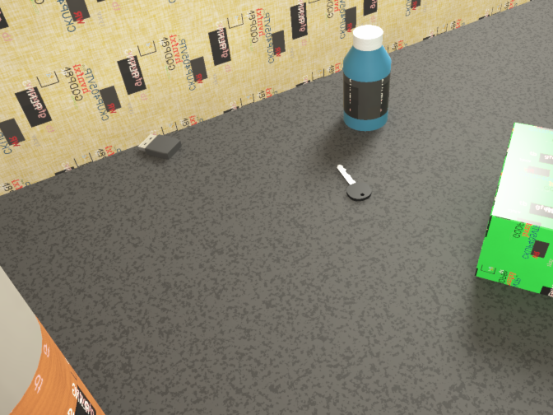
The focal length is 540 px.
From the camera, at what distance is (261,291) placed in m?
0.453

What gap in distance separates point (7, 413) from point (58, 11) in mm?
686

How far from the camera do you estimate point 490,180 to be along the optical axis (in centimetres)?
52.3

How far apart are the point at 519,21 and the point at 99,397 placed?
709 millimetres

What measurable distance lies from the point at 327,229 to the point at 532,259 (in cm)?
17.5

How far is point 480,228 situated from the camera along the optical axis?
18.90 inches

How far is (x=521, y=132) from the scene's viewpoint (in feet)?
1.502

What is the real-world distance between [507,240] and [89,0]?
2.194ft

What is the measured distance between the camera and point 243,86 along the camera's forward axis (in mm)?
998

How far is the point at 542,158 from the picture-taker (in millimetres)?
432

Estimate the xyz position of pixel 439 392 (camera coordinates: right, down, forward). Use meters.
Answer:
(0.114, 0.130, 0.375)

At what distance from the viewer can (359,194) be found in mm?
521

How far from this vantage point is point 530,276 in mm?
416

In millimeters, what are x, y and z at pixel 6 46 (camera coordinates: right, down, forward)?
(-380, -226, 769)

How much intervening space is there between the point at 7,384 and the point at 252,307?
0.237 meters

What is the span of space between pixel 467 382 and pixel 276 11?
740 millimetres

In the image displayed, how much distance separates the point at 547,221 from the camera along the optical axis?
0.383m

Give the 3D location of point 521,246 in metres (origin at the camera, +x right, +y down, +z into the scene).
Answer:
(0.185, 0.029, 0.400)
